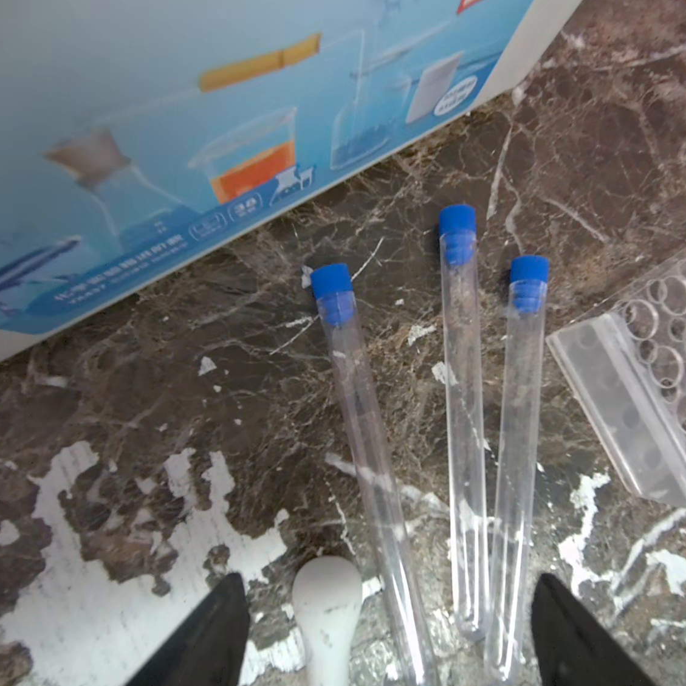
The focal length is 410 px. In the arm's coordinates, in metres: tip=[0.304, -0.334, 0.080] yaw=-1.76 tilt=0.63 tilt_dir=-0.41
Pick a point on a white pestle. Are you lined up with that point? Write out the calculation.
White pestle: pixel (325, 632)
Going straight down, the gripper lands at: (355, 527)
Offset right in the image ≈ -0.011 m
Offset up in the image ≈ -0.027 m
Image right, in the arm's axes = (cos(yaw), sin(yaw)) = (cos(-1.76), sin(-1.76)) = (-0.188, -0.982)
Image up, in the arm's axes = (-sin(yaw), cos(yaw)) = (0.982, -0.188)
Move = offset right × image right + offset up × image up = -0.011 × (-0.188, -0.982) + (-0.027) × (0.982, -0.188) = (-0.024, 0.016) m
Target = tip + move = (0.304, -0.334) + (-0.024, 0.016) = (0.280, -0.318) m
Distance to move = √((-0.024)² + 0.016²) = 0.029 m
Lined up (within 0.02 m)? 0.029 ≥ 0.02, so no
